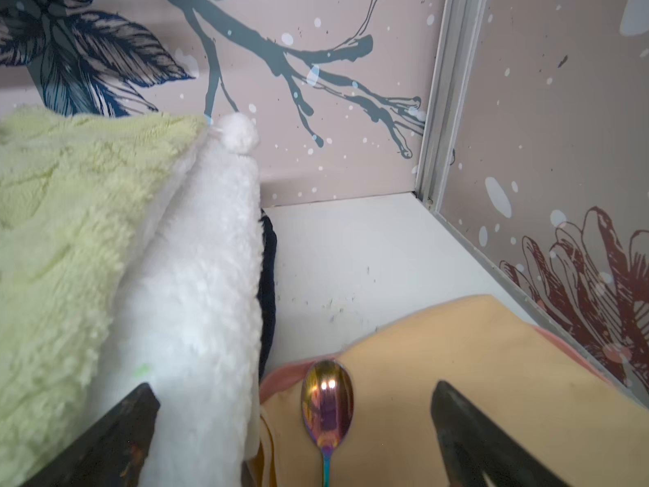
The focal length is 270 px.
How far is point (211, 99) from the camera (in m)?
0.472
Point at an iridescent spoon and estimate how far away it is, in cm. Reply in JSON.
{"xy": [326, 400], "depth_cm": 19.9}
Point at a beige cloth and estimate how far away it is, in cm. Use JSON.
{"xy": [468, 357], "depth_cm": 22.8}
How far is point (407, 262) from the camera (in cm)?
35.4
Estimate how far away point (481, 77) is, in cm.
39.6
